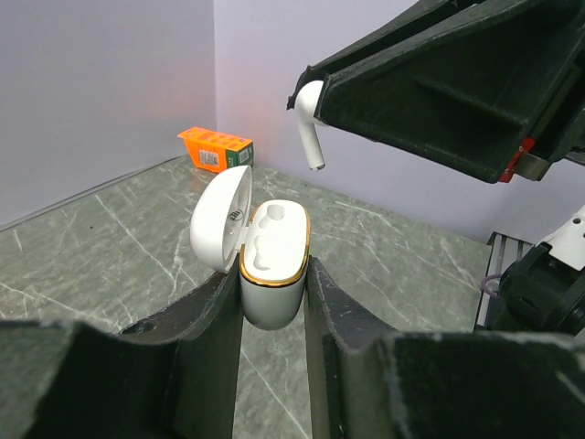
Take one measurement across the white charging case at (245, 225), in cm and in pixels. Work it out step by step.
Physical span ≈ 5.1 cm
Edge pixels: (210, 182), (302, 296)
Span in the image = √((302 - 210)² + (296 - 182)²) = 146 px
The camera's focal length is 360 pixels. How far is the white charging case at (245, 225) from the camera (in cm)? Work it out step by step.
Distance from the camera = focal length · physical span / span in the image = 360 · 5.1 / 146 = 12.6 cm
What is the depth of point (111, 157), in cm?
75.4
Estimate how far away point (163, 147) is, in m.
0.851
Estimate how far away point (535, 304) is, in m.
0.386
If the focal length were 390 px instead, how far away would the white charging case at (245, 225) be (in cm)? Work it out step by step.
Distance from the camera = focal length · physical span / span in the image = 390 · 5.1 / 146 = 13.6 cm
